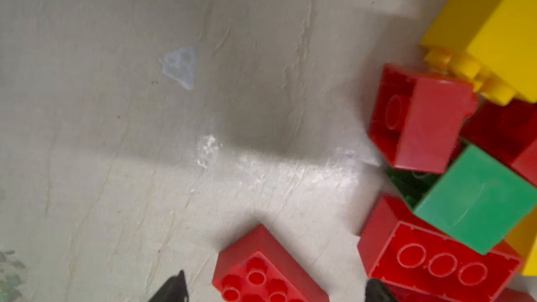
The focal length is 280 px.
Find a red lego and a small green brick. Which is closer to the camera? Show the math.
Red lego: pixel (261, 280), depth ~ 13.5 cm
Small green brick: pixel (473, 201), depth ~ 10.7 cm
Comparison: 10.7 < 13.5
Closer to the camera: small green brick
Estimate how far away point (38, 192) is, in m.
0.142
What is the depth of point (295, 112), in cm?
12.7
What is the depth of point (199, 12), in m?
0.113
